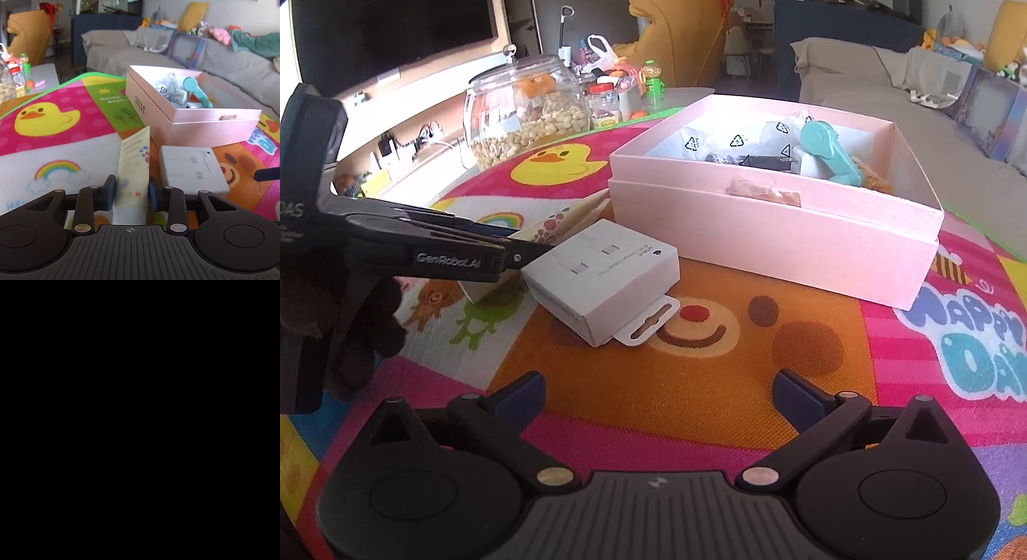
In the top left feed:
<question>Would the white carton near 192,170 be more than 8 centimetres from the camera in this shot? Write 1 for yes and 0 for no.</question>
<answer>1</answer>
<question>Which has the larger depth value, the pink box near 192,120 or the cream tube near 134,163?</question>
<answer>the pink box</answer>
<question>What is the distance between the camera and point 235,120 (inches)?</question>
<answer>8.4 inches</answer>
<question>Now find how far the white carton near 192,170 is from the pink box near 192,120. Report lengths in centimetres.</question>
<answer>6.1 centimetres</answer>
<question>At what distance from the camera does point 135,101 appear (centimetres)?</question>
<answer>28.6 centimetres</answer>
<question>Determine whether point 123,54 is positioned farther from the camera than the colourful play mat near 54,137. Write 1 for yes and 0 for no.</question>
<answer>1</answer>
